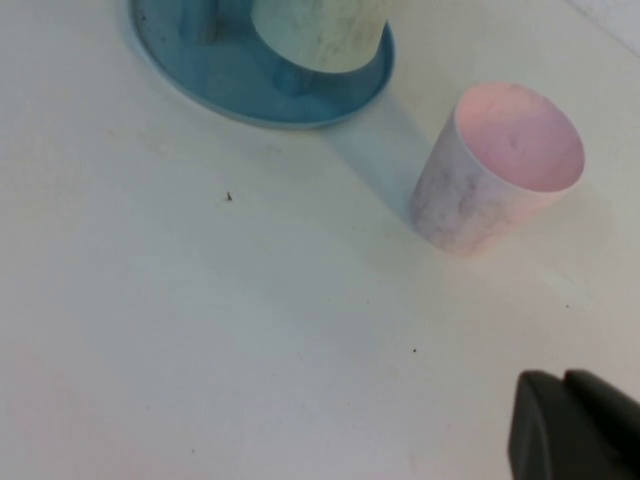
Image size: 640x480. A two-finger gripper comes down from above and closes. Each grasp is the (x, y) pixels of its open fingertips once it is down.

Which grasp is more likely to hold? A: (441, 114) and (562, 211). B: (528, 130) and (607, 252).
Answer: A

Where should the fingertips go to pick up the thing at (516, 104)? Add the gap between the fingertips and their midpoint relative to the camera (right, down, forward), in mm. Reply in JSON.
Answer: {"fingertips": [[431, 123], [557, 218]], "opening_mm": 90, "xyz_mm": [103, -50, 349]}

